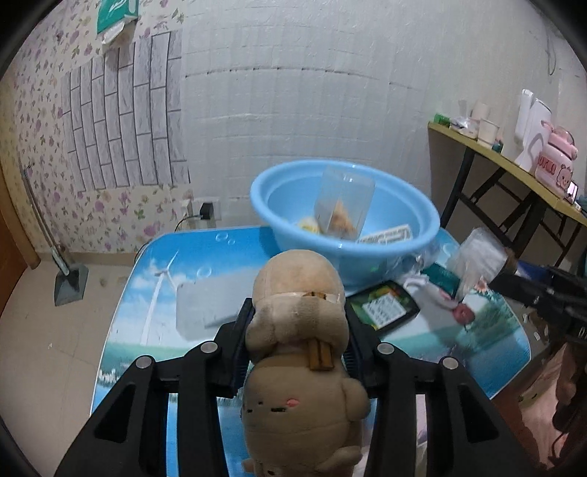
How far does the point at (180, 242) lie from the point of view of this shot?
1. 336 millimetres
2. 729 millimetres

1. 336 millimetres

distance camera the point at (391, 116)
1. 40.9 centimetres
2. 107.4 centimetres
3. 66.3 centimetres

3. 66.3 centimetres

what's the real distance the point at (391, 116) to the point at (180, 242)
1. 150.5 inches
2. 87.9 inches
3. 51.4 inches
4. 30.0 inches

4. 30.0 inches

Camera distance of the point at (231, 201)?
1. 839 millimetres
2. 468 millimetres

1. 839 millimetres

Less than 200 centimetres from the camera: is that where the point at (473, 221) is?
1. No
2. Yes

2. Yes

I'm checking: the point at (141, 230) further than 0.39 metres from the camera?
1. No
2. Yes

2. Yes

